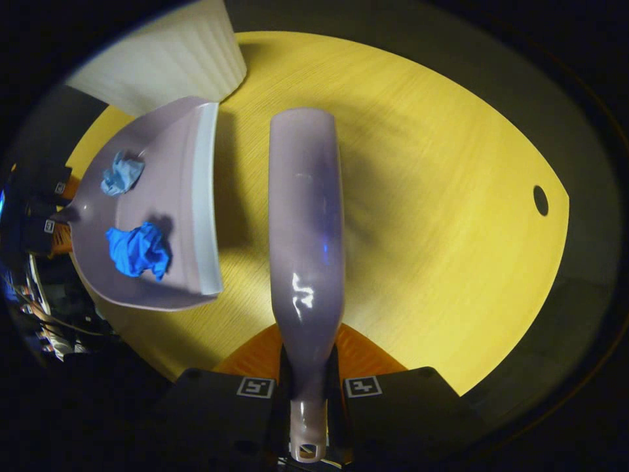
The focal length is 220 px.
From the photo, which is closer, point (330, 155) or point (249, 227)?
point (330, 155)

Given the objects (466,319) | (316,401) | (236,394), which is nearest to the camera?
(236,394)

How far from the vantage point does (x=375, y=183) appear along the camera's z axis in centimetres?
23.5

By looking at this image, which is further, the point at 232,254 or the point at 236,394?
the point at 232,254

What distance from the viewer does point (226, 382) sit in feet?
0.19

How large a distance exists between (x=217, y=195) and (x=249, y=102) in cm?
17.5

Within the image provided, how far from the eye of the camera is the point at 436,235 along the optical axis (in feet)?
0.76

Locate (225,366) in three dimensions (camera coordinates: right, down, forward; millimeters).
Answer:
(-44, 73, 77)

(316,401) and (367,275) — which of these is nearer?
(316,401)

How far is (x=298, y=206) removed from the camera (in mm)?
94

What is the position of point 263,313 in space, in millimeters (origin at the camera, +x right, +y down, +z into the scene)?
(-64, 108, 236)

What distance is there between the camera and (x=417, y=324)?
22.9 centimetres

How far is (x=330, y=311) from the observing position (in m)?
0.09

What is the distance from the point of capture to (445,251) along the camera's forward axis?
0.23 meters

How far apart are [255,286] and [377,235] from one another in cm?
16.0

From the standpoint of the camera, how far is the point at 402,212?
0.23 m

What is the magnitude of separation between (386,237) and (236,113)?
0.950ft

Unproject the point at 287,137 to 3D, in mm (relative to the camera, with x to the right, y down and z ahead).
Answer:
(-14, -60, 98)

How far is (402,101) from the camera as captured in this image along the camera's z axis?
0.771 ft

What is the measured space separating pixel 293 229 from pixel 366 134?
0.731 ft

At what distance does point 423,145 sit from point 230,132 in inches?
10.50

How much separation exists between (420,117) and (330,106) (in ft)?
0.45

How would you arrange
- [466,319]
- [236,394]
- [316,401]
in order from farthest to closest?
[466,319], [316,401], [236,394]
